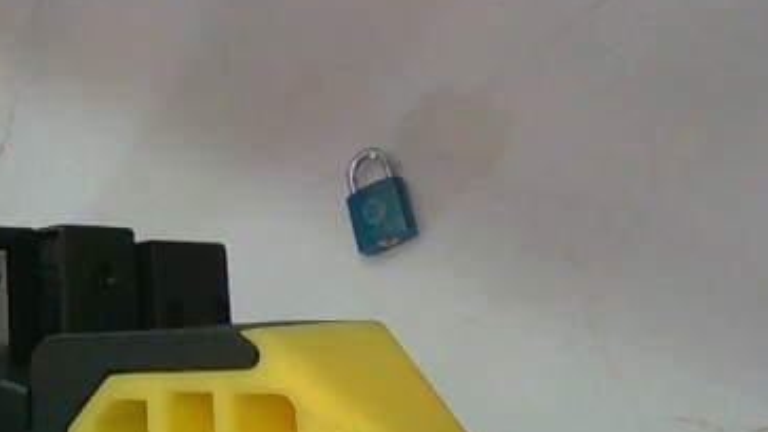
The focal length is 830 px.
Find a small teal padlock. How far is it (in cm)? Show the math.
Pixel: (382, 209)
Edges: (349, 207), (409, 192)
Size in pixels = sqrt((409 - 349)^2 + (207 - 192)^2) = 62 px
Actual size ≈ 2.4 cm
Depth = focal length * actual size / size in pixels = 830 * 2.4 / 62 = 32.1 cm
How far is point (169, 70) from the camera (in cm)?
43.7
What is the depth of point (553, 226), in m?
0.290
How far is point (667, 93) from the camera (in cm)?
27.5
